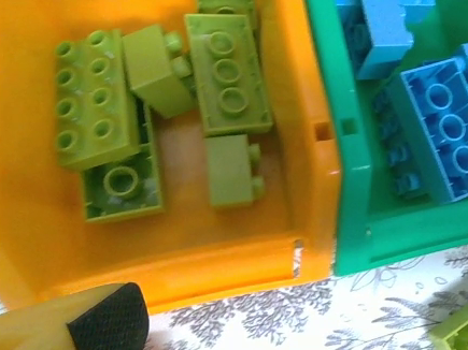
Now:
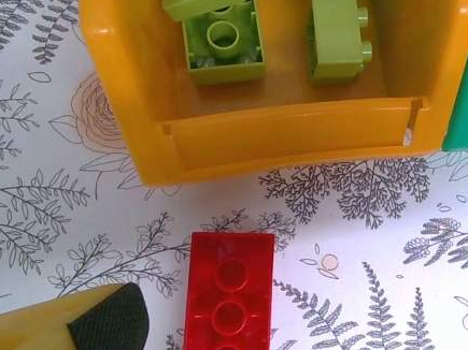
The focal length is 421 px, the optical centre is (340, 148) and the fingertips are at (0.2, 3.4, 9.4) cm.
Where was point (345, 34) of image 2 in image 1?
[236, 173]
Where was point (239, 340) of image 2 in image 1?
out of view
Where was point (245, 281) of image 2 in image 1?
out of view
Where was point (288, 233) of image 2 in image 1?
out of view
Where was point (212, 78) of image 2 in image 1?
[111, 221]
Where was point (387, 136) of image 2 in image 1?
[277, 271]
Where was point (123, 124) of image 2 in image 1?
[2, 294]
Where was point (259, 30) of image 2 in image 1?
[157, 173]
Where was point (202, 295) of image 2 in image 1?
out of view
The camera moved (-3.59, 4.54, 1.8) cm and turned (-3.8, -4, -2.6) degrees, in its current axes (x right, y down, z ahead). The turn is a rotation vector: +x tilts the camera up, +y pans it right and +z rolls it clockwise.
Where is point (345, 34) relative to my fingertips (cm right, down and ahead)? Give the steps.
Same point in image 1: (236, 173)
Lens distortion: small
Corrected for the turn = (236, 173) rotated by (3.8, 4, 2.6) degrees = (266, 141)
Disparity in y = 141 - 34 = 107 px
Pixels from centre = 141 - 148 = -7 px
Depth = (focal length · move down - pixels from centre · move ahead) / disparity = (421 · 4.54 - (-7) · 1.8) / 107 = (1911.34 - (-12.6)) / 107 = 1923.94 / 107 = 18.0 cm
Right of the camera = (x - centre x) · depth / focal length = (345 - 340) · 18.0 / 421 = 0.2 cm
Down from the camera = (y - centre y) · depth / focal length = (34 - 148) · 18.0 / 421 = -4.9 cm
Offset = (right, down, depth) - fingertips = (0.2, -4.9, 18.0) - (0.2, 3.4, 9.4) = (0.0, -8.3, 8.6) cm
Is that point where the fingertips would close? no
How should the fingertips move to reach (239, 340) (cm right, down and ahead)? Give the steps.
Same point in image 1: out of view, so can't triangulate
Estimated depth ≈ 15.9 cm
Right of the camera = (x - centre x) · depth / focal length = (239 - 340) · 15.9 / 421 = -3.8 cm
Down from the camera = (y - centre y) · depth / focal length = (340 - 148) · 15.9 / 421 = 7.3 cm
Offset = (right, down, depth) - fingertips = (-3.8, 7.3, 15.9) - (0.2, 3.4, 9.4) = (-4.0, 3.9, 6.5) cm
Is that point where the fingertips would close? no
